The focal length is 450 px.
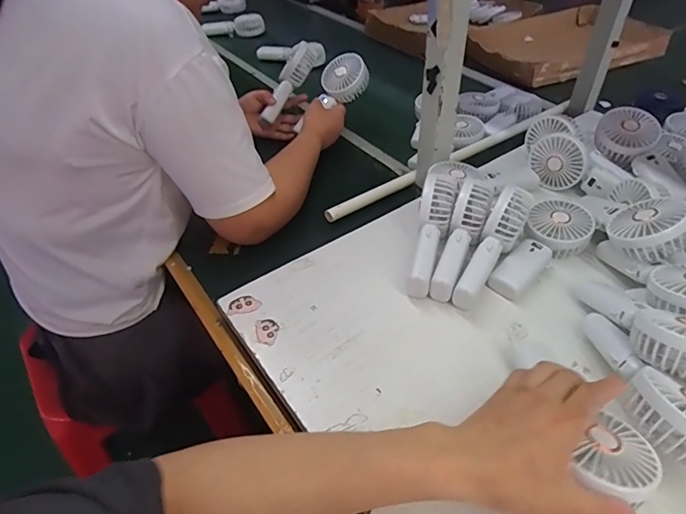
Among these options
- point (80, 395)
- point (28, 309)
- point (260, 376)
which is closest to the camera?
point (260, 376)

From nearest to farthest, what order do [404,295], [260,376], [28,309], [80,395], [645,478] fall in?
[645,478] < [260,376] < [404,295] < [28,309] < [80,395]

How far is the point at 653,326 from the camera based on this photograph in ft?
1.350

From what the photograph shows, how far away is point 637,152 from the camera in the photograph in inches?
26.85

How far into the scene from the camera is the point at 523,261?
56.9 cm

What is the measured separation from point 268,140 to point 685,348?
77.5 cm

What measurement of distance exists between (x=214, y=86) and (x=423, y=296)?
1.175 ft

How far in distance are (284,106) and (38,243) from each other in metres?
0.499

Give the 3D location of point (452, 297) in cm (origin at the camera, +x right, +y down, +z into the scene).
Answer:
(13.5, 5.0, 54.6)

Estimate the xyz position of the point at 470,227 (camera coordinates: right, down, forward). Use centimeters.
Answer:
(16.9, -3.9, 58.5)

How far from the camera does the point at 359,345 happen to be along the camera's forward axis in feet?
1.686

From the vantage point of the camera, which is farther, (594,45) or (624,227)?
(594,45)

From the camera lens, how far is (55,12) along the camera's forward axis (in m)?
0.523

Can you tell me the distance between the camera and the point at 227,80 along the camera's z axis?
57.0 centimetres

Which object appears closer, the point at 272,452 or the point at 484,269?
the point at 272,452

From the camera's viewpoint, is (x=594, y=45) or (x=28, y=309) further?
(x=594, y=45)

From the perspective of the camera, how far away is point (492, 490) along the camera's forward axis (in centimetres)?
31.9

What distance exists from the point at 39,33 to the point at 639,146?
821 mm

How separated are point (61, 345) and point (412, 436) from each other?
603 mm

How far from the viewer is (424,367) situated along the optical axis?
491mm

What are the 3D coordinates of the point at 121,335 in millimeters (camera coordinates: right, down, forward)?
(-335, 120, 699)

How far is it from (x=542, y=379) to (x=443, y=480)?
120 millimetres

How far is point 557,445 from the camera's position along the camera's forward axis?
1.046ft
